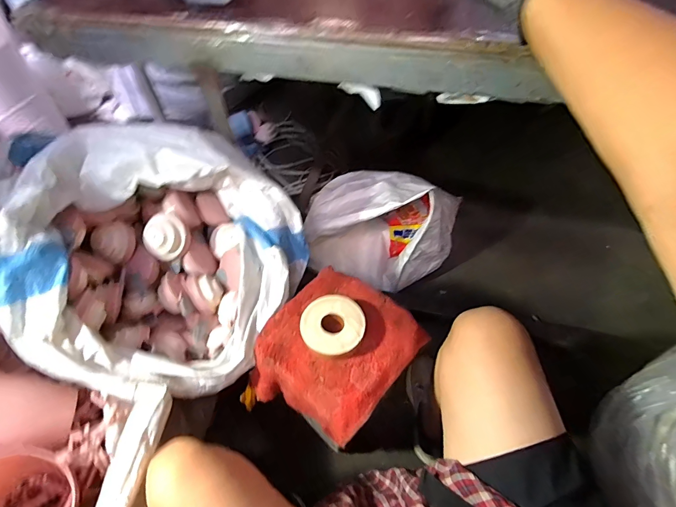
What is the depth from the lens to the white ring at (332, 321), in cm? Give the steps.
Edges: (299, 325), (366, 325)
Physical span parallel to the image plane: about 10.7 cm
Span in the image = 366 - 299 = 67 px
Focal length: about 360 px
Distance from the camera = focal length * physical span / span in the image = 360 * 10.7 / 67 = 57.5 cm
